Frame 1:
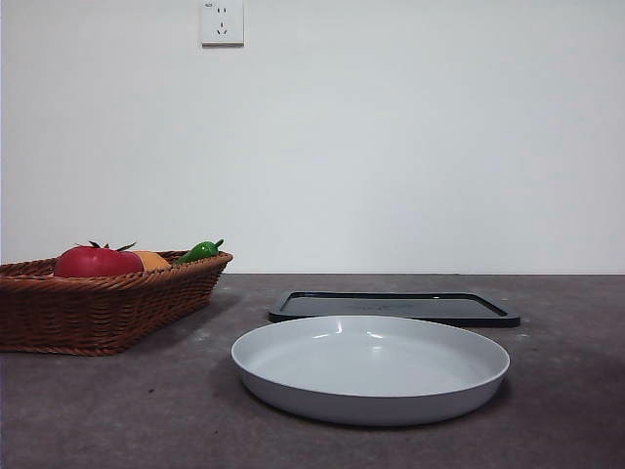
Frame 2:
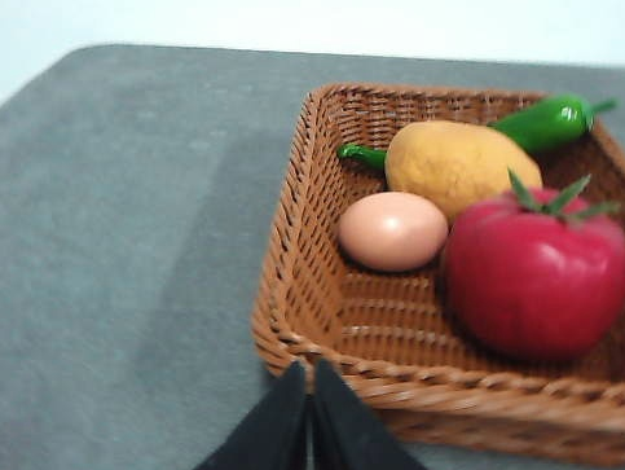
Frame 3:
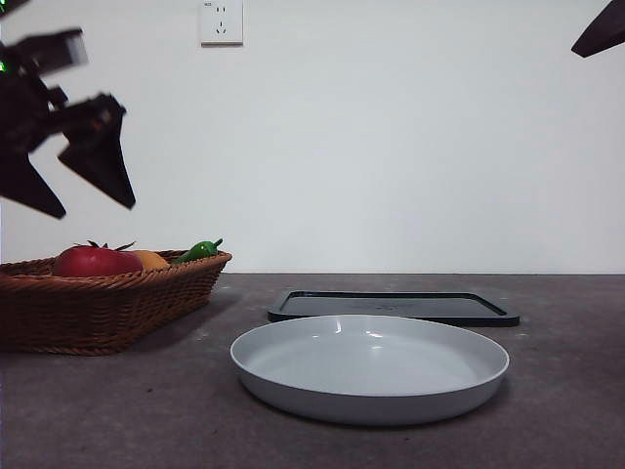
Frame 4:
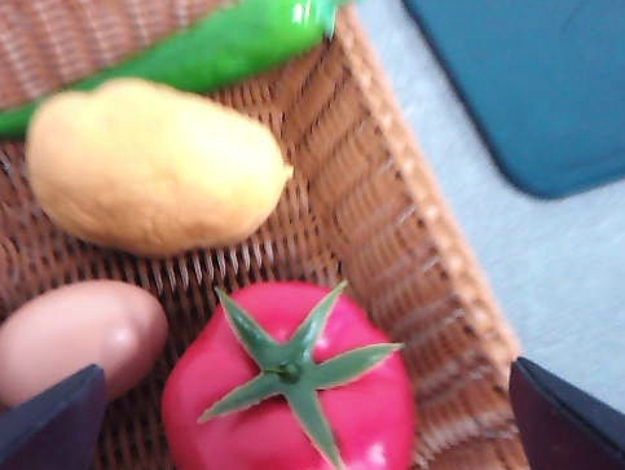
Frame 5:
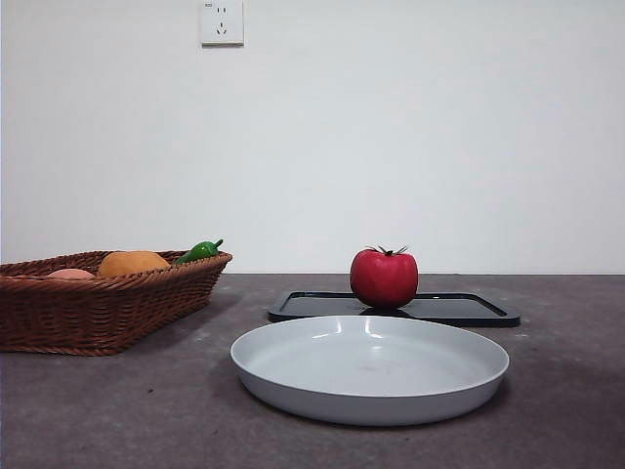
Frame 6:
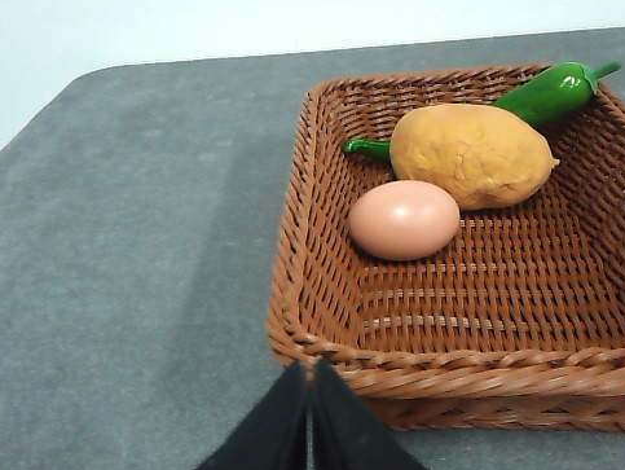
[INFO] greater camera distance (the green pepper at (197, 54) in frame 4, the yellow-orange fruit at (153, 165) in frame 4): the green pepper
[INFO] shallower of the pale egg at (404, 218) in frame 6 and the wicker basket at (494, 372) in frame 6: the wicker basket
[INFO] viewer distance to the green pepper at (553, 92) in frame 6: 36 centimetres
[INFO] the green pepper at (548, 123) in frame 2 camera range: 37 centimetres
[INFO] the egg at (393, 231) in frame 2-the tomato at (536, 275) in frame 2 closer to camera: the tomato
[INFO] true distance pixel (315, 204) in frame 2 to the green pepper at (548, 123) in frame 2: 17 centimetres
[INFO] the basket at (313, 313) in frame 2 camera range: 26 centimetres
